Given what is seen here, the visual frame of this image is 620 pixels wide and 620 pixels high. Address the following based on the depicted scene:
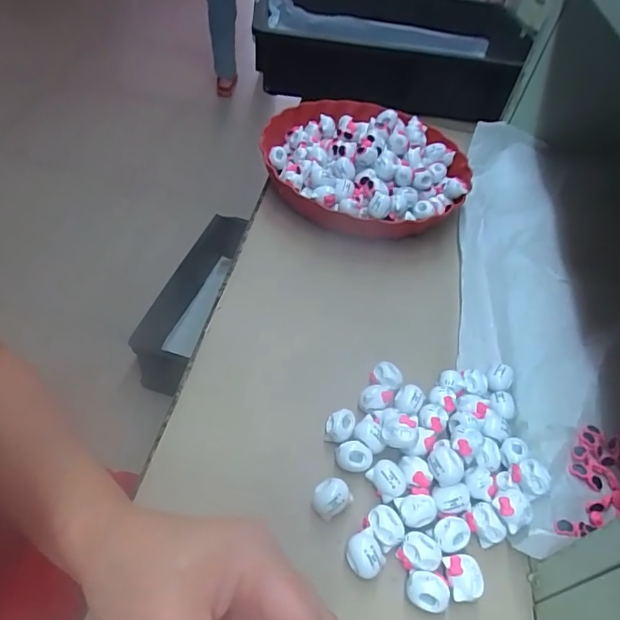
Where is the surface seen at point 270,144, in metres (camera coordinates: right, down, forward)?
(-0.046, -0.193, 0.565)

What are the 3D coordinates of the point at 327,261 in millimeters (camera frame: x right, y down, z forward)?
(18, -51, 506)

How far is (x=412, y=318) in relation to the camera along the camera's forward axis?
0.475 m

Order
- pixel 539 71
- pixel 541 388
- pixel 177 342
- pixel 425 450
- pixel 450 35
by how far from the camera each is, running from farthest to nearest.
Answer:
pixel 177 342
pixel 450 35
pixel 539 71
pixel 541 388
pixel 425 450

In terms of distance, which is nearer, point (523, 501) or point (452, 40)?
point (523, 501)

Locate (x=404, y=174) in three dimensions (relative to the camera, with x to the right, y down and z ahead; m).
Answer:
(0.097, -0.140, 0.502)

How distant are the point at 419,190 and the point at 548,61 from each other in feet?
0.834

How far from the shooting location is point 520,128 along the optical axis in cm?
63.7

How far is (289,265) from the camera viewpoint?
49.3 cm

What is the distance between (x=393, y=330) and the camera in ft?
1.529

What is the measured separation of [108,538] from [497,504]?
0.243 meters

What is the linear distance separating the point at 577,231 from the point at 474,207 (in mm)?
115

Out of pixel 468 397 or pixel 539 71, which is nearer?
pixel 468 397

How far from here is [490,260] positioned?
1.670 ft

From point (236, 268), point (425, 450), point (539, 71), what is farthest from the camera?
point (539, 71)

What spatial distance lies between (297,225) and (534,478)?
34.0cm

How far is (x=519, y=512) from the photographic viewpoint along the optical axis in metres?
0.321

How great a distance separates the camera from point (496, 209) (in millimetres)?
569

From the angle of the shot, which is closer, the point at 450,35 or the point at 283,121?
the point at 283,121

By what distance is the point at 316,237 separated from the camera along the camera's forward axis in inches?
20.94

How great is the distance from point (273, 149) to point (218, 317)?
0.762 ft

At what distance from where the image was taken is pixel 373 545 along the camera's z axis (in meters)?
0.305

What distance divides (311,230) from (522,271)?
0.734ft
